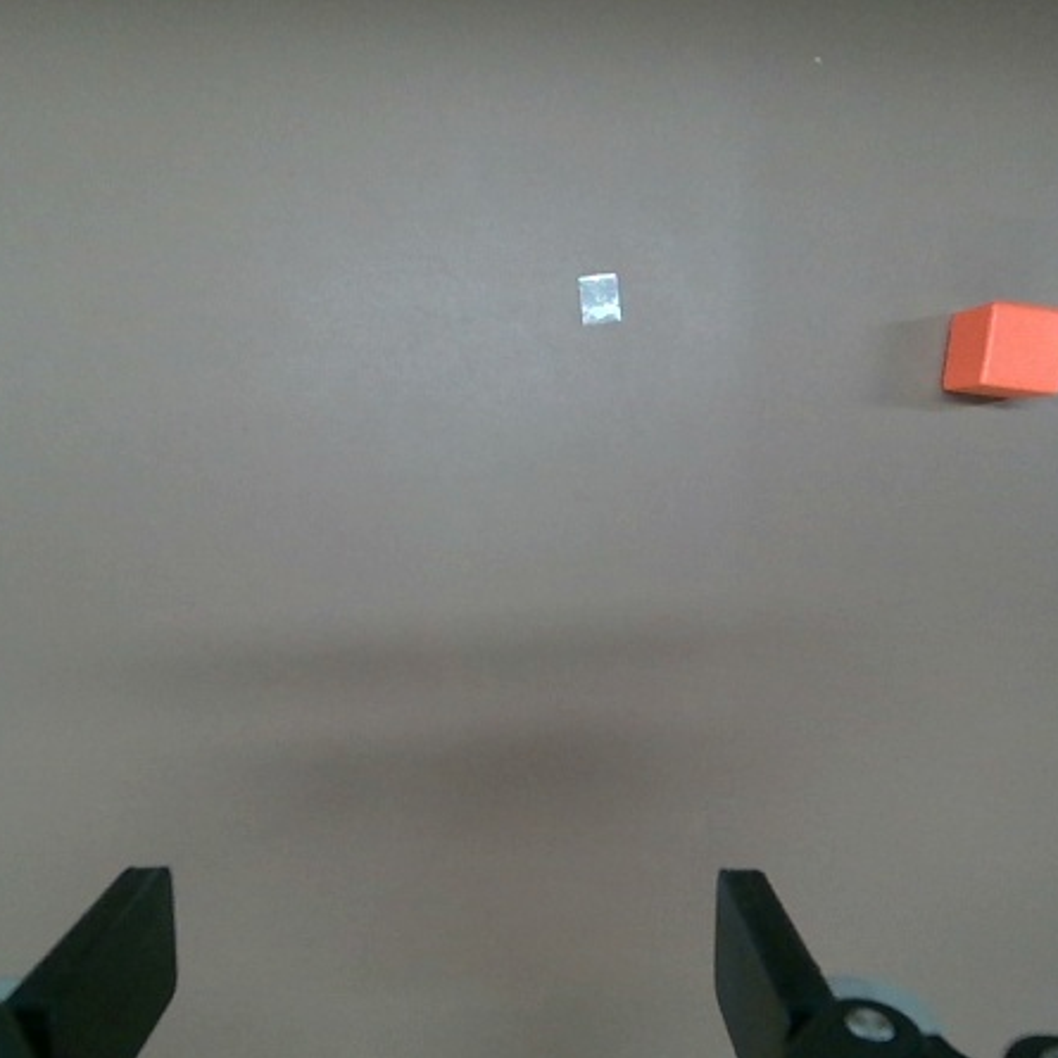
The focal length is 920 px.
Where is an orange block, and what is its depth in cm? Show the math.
Position in the image: (1009, 350)
Endpoints: (1002, 395), (1013, 303)
Size in pixels = √((1013 − 1002)² + (395 − 303)²) = 93 px
Actual size ≈ 5.3 cm
Depth = focal length × actual size / size in pixels = 920 × 5.3 / 93 = 52.4 cm
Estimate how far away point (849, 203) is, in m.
0.57
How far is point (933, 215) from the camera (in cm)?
57.2
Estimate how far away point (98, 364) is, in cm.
56.9
